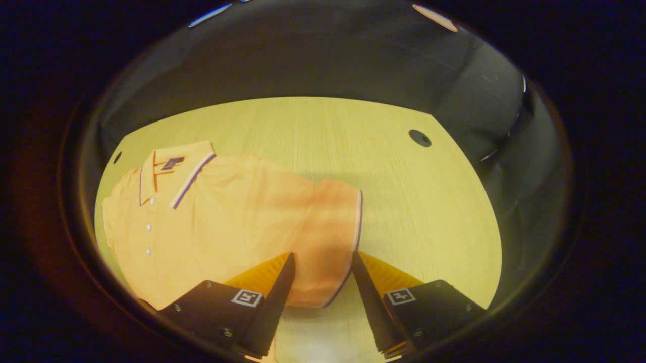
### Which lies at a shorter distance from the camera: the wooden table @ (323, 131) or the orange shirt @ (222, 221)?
The nearer one is the orange shirt.

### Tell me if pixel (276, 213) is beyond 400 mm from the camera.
No.

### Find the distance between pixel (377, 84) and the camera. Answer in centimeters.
It's 31.0 cm away.

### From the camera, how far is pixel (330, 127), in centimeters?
27.4 cm or so.

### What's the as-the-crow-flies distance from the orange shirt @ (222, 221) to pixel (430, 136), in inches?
Estimated: 17.2 in.

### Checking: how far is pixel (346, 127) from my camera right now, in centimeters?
Looks like 27.8 cm.

